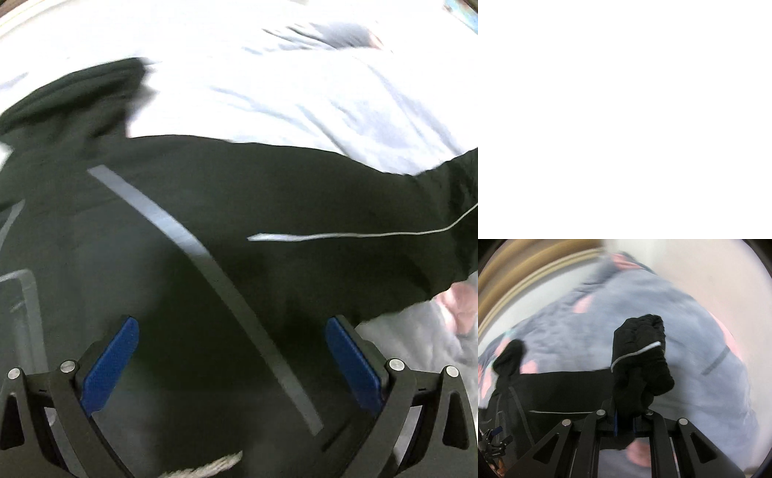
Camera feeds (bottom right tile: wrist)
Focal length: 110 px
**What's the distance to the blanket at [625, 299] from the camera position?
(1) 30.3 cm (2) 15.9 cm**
1

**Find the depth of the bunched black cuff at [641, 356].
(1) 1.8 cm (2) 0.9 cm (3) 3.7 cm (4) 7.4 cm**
4

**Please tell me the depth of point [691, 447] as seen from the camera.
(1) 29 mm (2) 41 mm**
2

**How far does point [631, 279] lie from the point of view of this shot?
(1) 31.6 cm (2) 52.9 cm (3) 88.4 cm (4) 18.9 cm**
1

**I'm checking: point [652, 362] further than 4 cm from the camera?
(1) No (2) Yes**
2

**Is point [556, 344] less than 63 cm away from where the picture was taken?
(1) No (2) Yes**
2

